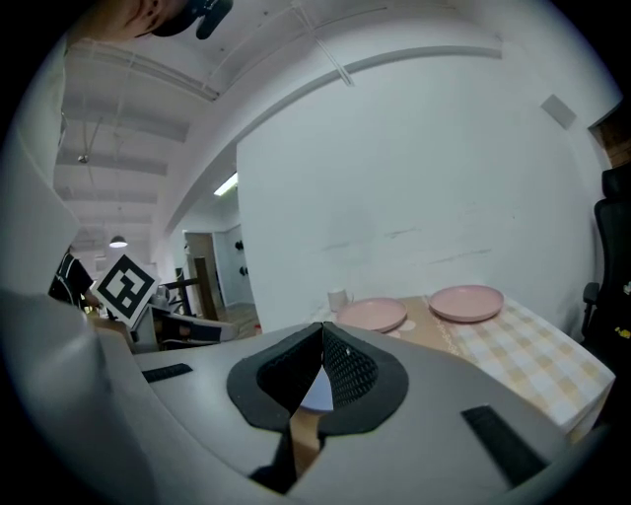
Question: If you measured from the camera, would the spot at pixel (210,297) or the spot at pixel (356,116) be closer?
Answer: The spot at pixel (356,116)

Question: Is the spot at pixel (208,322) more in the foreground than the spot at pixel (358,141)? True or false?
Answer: True

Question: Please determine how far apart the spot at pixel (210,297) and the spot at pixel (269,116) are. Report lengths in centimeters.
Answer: Around 214.3 centimetres

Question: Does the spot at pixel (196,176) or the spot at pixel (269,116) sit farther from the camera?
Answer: The spot at pixel (196,176)

